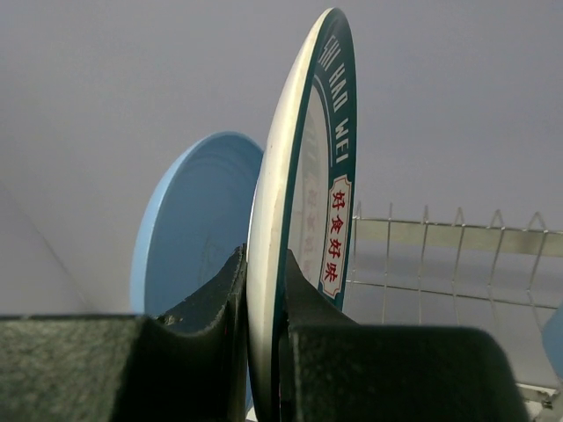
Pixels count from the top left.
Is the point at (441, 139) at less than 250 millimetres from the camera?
No
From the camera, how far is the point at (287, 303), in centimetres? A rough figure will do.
That's 9 centimetres.
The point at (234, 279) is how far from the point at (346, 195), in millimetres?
It comes to 152 millimetres.
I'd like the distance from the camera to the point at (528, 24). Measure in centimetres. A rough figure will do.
Somewhere near 28 centimetres.
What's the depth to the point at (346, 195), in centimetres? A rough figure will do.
Somewhere near 24 centimetres.
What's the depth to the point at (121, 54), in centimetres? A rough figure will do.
Somewhere near 39 centimetres.
